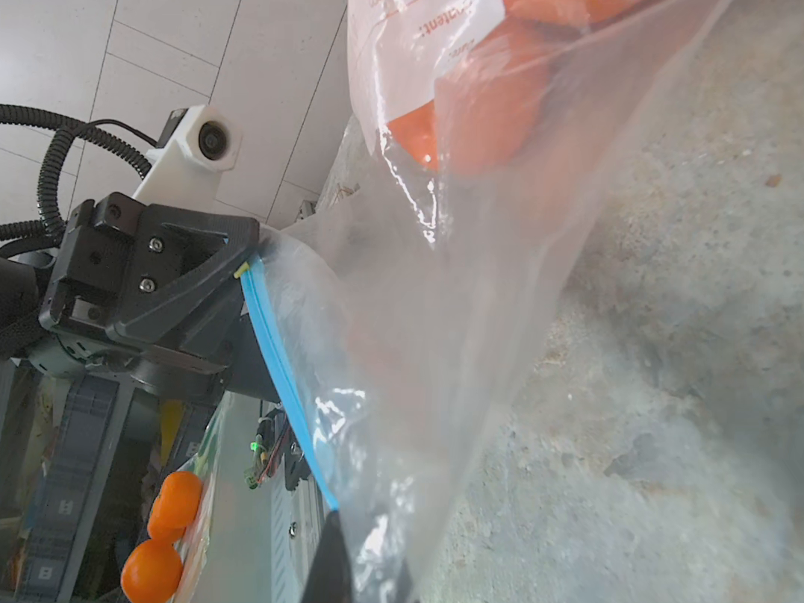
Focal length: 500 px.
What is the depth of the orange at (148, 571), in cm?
65.3
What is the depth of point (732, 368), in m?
0.13
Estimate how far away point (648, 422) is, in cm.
14.5
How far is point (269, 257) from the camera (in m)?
0.22
